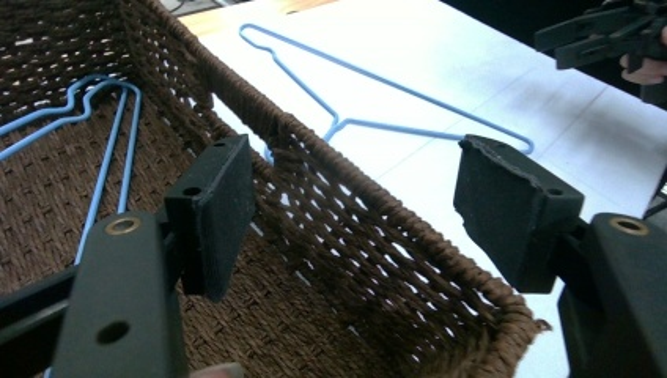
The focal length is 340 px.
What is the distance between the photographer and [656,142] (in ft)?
1.389

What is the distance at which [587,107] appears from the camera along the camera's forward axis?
1.487ft

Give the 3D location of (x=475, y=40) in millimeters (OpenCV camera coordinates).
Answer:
(229, -235, 537)

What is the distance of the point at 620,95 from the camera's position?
487 millimetres

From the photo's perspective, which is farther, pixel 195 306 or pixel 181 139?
pixel 181 139

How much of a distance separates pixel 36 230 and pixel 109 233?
0.229 meters

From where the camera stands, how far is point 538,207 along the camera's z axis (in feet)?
0.252

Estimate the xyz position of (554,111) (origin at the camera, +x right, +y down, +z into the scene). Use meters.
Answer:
(0.288, -0.100, 0.437)

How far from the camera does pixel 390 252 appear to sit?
0.536ft

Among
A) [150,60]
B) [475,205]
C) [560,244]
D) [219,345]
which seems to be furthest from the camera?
[150,60]

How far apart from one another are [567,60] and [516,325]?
13.61 inches

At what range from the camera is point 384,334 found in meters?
0.201

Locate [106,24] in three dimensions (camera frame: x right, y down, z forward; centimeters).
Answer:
(-19.9, -14.5, 29.8)

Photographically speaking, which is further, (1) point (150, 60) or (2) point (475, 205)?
(1) point (150, 60)

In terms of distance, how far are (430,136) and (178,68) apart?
9.88 inches

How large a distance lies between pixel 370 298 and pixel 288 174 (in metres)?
0.086

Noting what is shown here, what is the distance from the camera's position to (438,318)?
0.158 m

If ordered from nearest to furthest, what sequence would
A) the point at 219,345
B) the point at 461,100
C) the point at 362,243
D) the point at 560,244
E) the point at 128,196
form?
the point at 560,244 → the point at 362,243 → the point at 219,345 → the point at 128,196 → the point at 461,100

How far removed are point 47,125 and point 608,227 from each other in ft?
1.256

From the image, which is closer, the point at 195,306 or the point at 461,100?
the point at 195,306

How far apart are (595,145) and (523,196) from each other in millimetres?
421

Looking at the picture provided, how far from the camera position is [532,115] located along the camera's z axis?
1.388 feet

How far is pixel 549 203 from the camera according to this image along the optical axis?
0.247 feet
